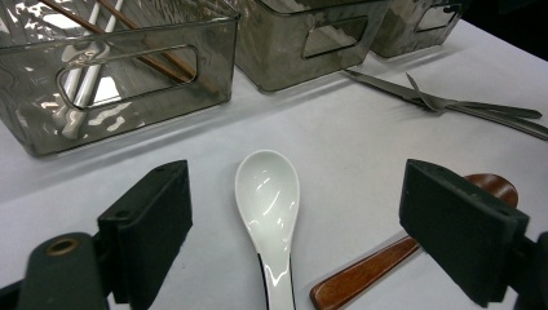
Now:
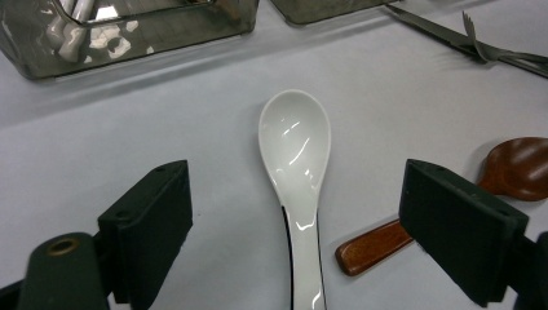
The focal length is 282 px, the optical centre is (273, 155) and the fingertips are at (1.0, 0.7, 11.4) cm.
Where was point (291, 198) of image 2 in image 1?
[266, 246]
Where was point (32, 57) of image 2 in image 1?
[38, 138]
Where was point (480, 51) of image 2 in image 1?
[426, 101]
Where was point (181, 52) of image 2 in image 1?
[168, 123]
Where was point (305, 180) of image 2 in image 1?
[278, 228]
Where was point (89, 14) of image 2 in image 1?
[89, 100]
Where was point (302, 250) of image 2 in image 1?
[277, 293]
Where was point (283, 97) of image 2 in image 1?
[255, 156]
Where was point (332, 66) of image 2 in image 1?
[300, 125]
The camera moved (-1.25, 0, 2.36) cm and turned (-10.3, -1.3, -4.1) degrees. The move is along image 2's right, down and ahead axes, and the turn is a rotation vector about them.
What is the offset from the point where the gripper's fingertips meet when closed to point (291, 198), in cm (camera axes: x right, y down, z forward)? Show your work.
In image 1: (266, 246)
Lens distortion: small
With the camera's turn undone = (266, 246) rotated by (10.3, 1.3, 4.1) degrees = (268, 192)
Parallax in x = 268 - 291 = -23 px
Pixels from centre = 268 - 273 = -5 px
Depth = (focal length * move right - pixels from centre * move ahead) / parallax = (282 * (-1.25) - (-5) * 2.36) / (-23) = (-352.5 - (-11.8)) / (-23) = -340.7 / (-23) = 14.8 cm
Right of the camera = (x - centre x) * depth / focal length = (291 - 273) * 14.8 / 282 = 0.9 cm
Down from the camera = (y - centre y) * depth / focal length = (198 - 155) * 14.8 / 282 = 2.3 cm
Offset = (right, down, depth) - fingertips = (0.9, 2.3, 14.8) - (1.0, 0.7, 11.4) = (-0.1, 1.6, 3.4) cm
If I closed now, would that point be between the fingertips? no
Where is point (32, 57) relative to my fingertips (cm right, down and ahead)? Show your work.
In image 1: (38, 138)
Lens distortion: small, but there's too little parallax to triangulate reliably
Depth by eye: about 14.5 cm
Right of the camera = (x - centre x) * depth / focal length = (32 - 273) * 14.5 / 282 = -12.4 cm
Down from the camera = (y - centre y) * depth / focal length = (57 - 155) * 14.5 / 282 = -5.0 cm
Offset = (right, down, depth) - fingertips = (-12.4, -5.0, 14.5) - (1.0, 0.7, 11.4) = (-13.4, -5.7, 3.1) cm
If I closed now, would that point be between the fingertips? no
